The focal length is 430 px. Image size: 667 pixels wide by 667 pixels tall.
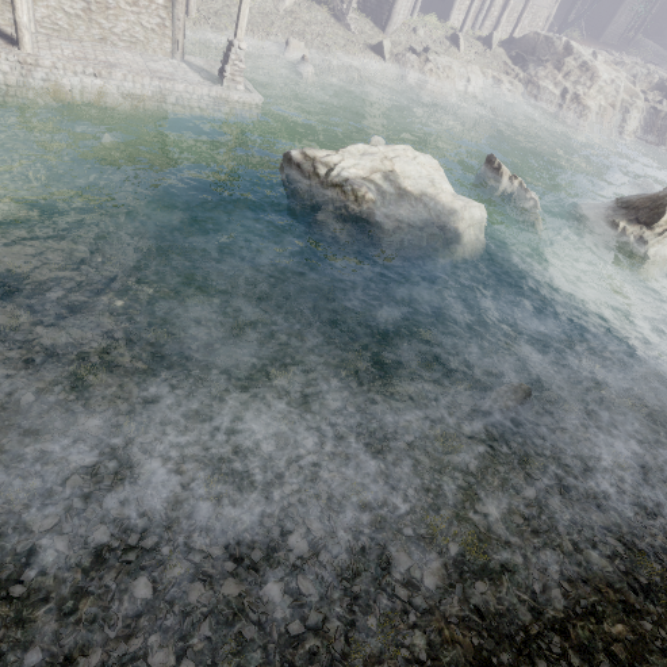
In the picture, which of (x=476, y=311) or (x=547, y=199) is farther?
(x=547, y=199)

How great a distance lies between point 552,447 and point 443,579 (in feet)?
12.6

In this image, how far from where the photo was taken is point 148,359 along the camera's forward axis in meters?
7.44

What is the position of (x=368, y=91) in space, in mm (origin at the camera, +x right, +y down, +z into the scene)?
(1718, -12266, 21829)

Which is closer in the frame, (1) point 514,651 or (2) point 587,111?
(1) point 514,651

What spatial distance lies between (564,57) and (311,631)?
3626cm

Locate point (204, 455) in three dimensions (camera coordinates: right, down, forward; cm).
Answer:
(-191, 179, 630)

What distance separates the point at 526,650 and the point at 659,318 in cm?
1358

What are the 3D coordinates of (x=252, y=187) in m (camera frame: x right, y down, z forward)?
(-2.55, -4.53, 13.18)

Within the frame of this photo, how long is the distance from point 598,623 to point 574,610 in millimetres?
296

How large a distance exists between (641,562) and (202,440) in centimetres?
659

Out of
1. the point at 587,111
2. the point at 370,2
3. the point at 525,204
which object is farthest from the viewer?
the point at 587,111

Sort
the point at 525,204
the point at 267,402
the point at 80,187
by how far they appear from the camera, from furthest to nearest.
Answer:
the point at 525,204
the point at 80,187
the point at 267,402

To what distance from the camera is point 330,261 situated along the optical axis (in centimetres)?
1158

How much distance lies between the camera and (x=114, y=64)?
545 inches

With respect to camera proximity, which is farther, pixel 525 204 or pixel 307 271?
pixel 525 204

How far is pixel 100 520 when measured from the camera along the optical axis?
5196 millimetres

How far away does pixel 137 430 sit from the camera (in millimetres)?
6333

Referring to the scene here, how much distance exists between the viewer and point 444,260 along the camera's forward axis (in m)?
13.5

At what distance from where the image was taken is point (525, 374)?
1017 centimetres

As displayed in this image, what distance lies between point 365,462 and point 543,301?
9.28m

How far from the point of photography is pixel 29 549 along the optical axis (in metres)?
4.74

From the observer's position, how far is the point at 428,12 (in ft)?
100
